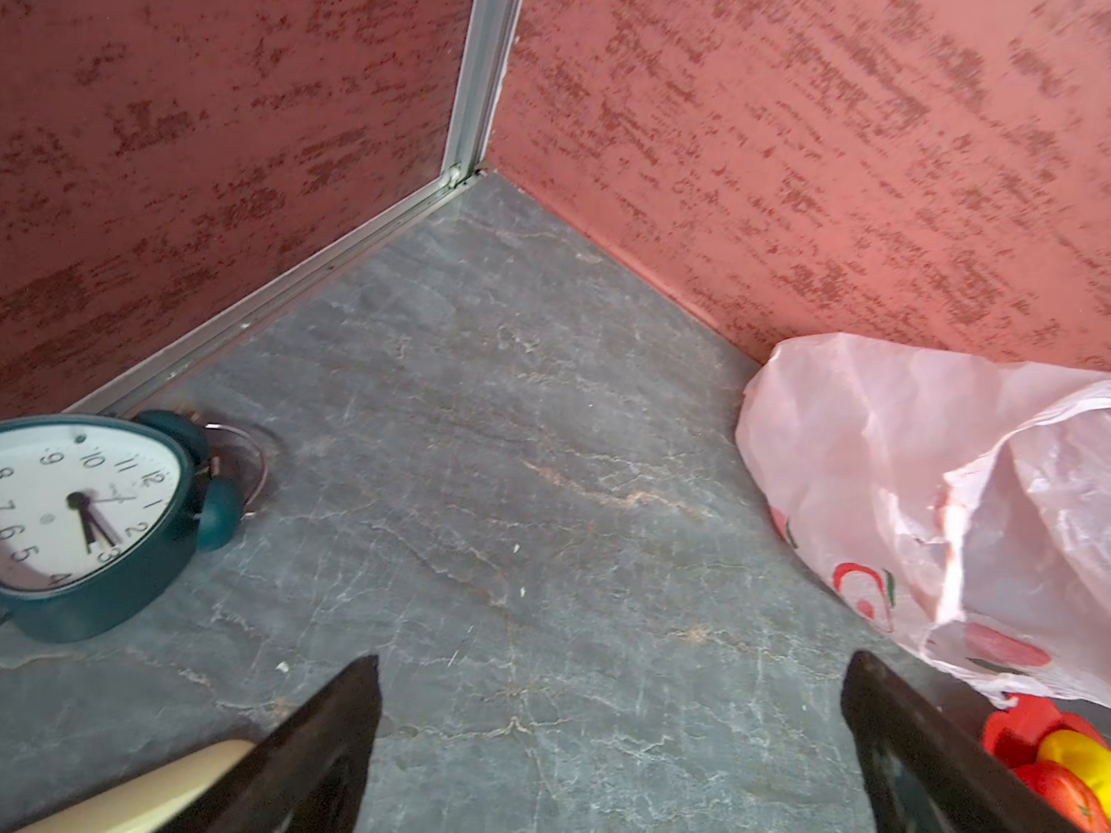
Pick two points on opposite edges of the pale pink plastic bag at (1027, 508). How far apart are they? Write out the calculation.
True span ≈ 24.3 cm
Edge pixels: (989, 695), (1056, 366)
Span in pixels = sqrt((1056 - 989)^2 + (695 - 366)^2) = 336 px
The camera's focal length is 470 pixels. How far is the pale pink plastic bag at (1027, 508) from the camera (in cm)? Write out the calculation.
Depth = focal length * true span / span in pixels = 470 * 24.3 / 336 = 34.0 cm
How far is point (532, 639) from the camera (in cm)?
31.3
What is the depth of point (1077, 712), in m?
0.54
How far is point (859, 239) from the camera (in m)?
0.50
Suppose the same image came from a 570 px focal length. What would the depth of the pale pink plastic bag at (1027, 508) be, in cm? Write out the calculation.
Depth = focal length * true span / span in pixels = 570 * 24.3 / 336 = 41.2 cm
